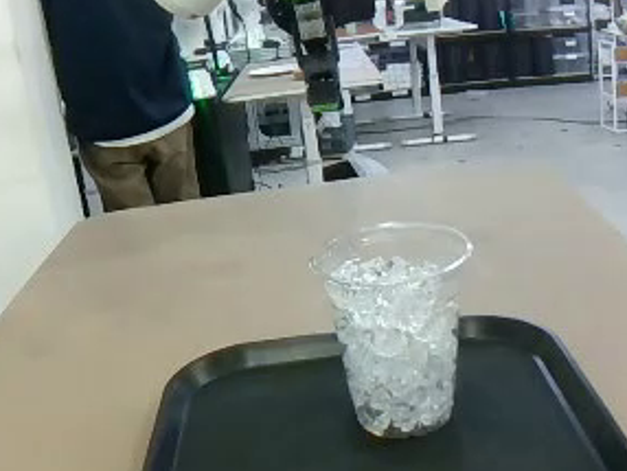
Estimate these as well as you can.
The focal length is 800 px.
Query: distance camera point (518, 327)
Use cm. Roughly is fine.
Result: 51 centimeters
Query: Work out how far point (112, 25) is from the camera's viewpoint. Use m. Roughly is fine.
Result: 1.87 meters
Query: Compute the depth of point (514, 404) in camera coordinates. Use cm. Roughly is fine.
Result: 44 centimeters
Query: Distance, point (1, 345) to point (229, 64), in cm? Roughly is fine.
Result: 310 centimeters
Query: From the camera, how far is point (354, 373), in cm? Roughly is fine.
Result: 43 centimeters
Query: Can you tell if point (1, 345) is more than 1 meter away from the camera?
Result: no
